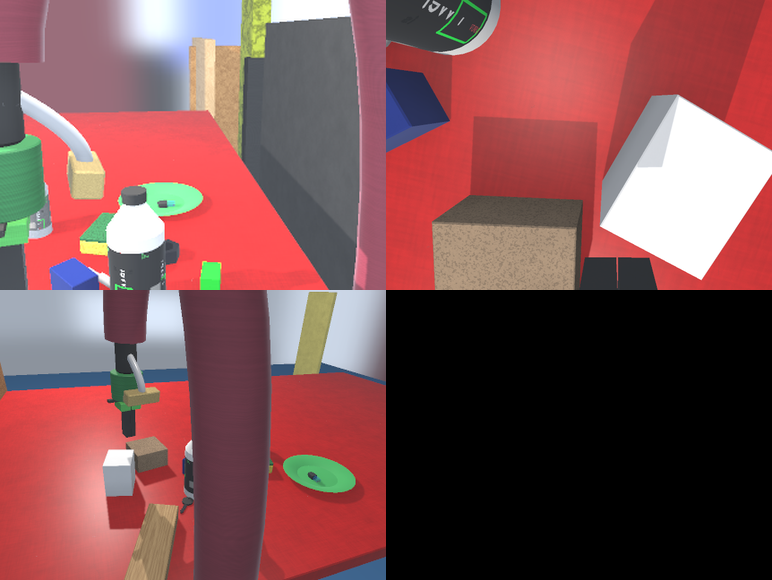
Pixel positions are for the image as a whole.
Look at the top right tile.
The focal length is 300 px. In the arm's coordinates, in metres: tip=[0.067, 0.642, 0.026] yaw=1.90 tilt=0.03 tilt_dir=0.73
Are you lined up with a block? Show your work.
Block: at (683, 183)
Spot straight below the gripper: (611, 190)
Error right in the image: about 0.031 m
Error up in the image: about 0.029 m
Image right, in the arm's axes = (cos(yaw), sin(yaw)) = (cos(1.90), sin(1.90)) = (-0.323, 0.946)
Image up, in the arm's axes = (-sin(yaw), cos(yaw)) = (-0.946, -0.323)
Move = error right * image right + error up * image up = 0.031 * (-0.323, 0.946) + 0.029 * (-0.946, -0.323) = (-0.037, 0.020) m
Goal = tip + move = (0.067, 0.642) + (-0.037, 0.020) = (0.030, 0.662) m
Length of the move = sqrt((-0.037)^2 + 0.020^2) = 0.042 m
Lined up (within 0.02 m)? 0.042 >= 0.02, so no
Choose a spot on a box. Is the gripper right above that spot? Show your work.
Box: at (508, 244)
Spot straight below the gripper: (611, 190)
Error right in the image: about -0.060 m
Error up in the image: about -0.017 m
Image right, in the arm's axes = (cos(yaw), sin(yaw)) = (cos(1.90), sin(1.90)) = (-0.323, 0.946)
Image up, in the arm's axes = (-sin(yaw), cos(yaw)) = (-0.946, -0.323)
Move = error right * image right + error up * image up = -0.060 * (-0.323, 0.946) + (-0.017) * (-0.946, -0.323) = (0.035, -0.051) m
Goal = tip + move = (0.067, 0.642) + (0.035, -0.051) = (0.102, 0.591) m
Length of the move = sqrt(0.035^2 + (-0.051)^2) = 0.062 m
Lined up (within 0.02 m)? 0.062 >= 0.02, so no
